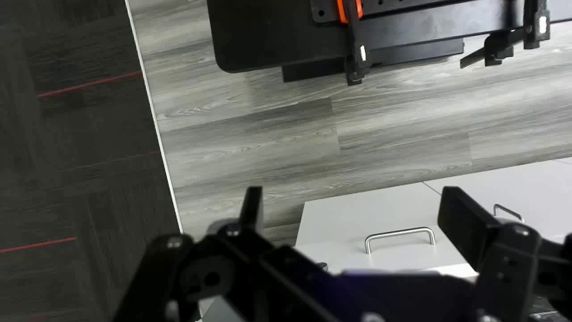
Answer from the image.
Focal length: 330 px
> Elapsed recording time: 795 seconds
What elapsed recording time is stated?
795 seconds
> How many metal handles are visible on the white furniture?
Two metal handles are visible on the white furniture.
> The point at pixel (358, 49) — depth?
39.4 cm
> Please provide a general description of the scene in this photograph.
The photograph looks down on an indoor area where grey wood-look flooring meets dark carpet with thin red lines. White furniture fronts with metal handles are at the lower right, and a black surface with attached black hardware is at the top. Dark gripper parts extend into the frame along the bottom.
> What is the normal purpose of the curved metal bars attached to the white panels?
They are handles, normally used to pull open a drawer or door.
